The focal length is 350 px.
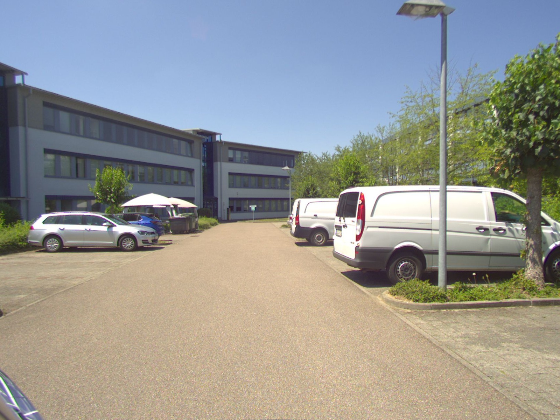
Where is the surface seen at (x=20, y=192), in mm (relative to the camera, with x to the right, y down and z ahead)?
(-17084, -1131, 23001)

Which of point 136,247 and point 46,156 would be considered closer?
point 136,247

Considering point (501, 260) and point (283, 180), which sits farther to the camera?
point (283, 180)

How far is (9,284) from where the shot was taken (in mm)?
7345

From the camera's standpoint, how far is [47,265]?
33.3 ft

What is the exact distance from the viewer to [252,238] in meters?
19.1

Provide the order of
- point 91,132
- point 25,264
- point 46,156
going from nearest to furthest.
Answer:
1. point 25,264
2. point 46,156
3. point 91,132

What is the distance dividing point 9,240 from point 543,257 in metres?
15.6

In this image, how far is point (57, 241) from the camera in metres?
12.7

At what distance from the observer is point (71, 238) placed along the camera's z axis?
12815 millimetres

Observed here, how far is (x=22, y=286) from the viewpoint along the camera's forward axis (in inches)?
282

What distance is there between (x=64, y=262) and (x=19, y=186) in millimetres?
16398

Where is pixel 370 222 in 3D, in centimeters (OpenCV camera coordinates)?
(167, 21, 640)

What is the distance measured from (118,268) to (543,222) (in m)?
9.44

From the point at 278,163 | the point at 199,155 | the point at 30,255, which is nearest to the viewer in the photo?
the point at 30,255

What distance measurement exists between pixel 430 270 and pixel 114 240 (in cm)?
1099

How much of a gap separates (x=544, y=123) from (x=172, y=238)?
19.4 meters

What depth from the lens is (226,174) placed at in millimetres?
44893

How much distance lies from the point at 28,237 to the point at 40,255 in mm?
864

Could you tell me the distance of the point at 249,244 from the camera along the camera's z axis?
613 inches

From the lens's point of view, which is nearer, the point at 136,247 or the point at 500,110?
the point at 500,110

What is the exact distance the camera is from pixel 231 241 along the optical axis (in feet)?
57.4

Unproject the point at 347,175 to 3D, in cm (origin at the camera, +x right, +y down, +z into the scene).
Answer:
(309, -156, 1599)
